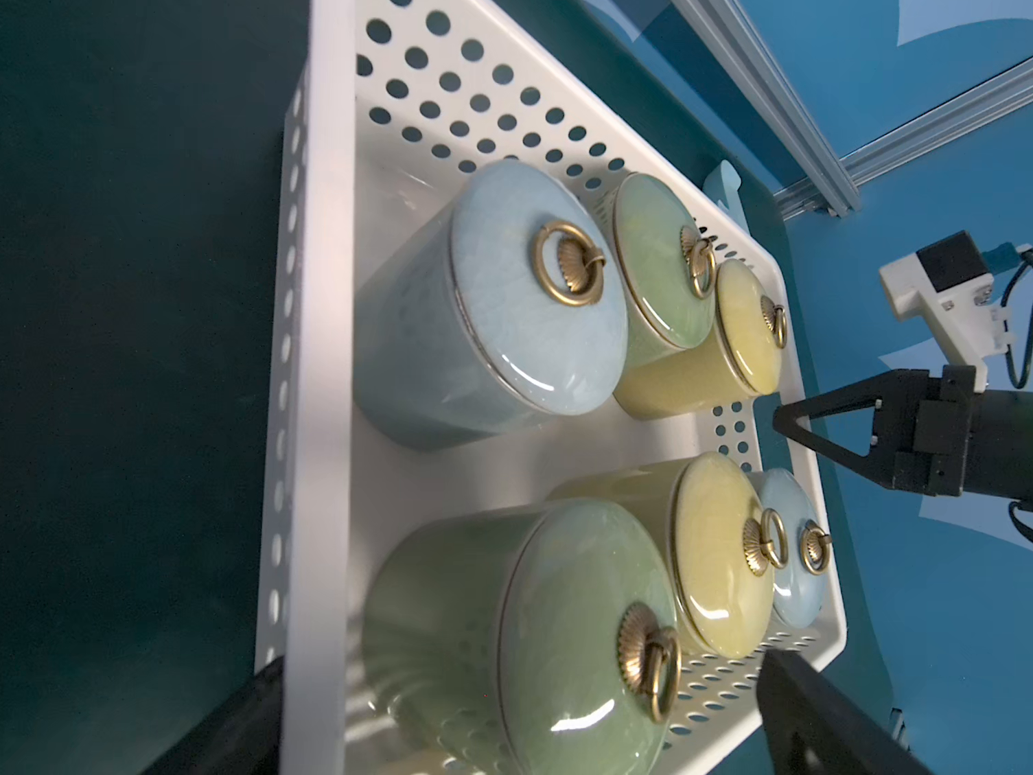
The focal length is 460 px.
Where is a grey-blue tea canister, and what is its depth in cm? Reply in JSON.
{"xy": [491, 309], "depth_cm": 12.4}
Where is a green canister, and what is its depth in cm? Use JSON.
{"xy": [523, 653], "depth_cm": 11.4}
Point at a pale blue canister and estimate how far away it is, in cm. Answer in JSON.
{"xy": [802, 579], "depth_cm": 22.4}
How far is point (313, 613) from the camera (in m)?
0.082
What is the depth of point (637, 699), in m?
0.124
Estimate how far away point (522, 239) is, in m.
0.133
